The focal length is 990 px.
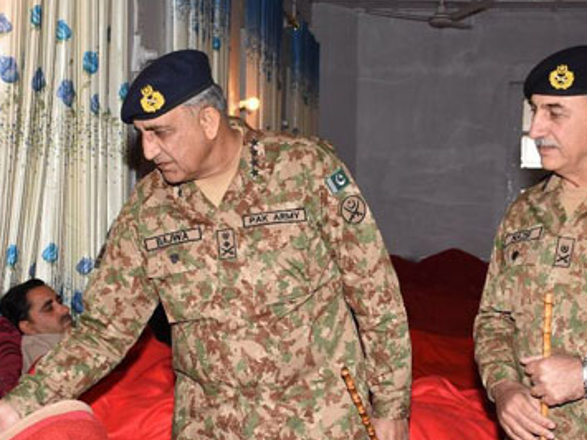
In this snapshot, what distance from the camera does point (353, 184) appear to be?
2.42 m

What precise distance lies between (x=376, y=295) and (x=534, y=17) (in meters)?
7.97

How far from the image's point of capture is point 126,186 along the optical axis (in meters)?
4.23

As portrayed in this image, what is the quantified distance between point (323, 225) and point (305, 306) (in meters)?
0.20

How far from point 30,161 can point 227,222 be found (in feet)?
3.73

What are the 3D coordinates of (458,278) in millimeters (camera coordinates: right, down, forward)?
(1382, 493, 8285)

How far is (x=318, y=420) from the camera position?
233 cm

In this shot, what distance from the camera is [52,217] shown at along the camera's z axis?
11.2ft

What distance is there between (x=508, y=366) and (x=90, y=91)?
198 centimetres

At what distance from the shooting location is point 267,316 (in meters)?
2.34

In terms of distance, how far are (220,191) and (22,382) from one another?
2.16 feet

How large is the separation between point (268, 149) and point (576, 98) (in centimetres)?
73

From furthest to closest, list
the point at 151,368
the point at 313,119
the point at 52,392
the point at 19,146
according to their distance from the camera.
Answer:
the point at 313,119, the point at 151,368, the point at 19,146, the point at 52,392

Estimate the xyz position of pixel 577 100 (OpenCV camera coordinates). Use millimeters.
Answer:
(644, -270, 2273)

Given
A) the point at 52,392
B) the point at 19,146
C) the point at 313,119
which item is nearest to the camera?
the point at 52,392

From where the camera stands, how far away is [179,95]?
2256 millimetres

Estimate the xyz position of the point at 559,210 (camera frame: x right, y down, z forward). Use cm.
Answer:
(64, -2, 239)

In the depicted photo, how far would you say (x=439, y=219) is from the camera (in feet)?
31.9

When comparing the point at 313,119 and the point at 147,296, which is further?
the point at 313,119

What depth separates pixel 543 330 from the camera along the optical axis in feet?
7.52

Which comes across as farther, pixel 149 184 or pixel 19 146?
pixel 19 146

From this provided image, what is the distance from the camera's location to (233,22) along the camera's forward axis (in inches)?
235

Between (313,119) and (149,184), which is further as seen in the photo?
(313,119)
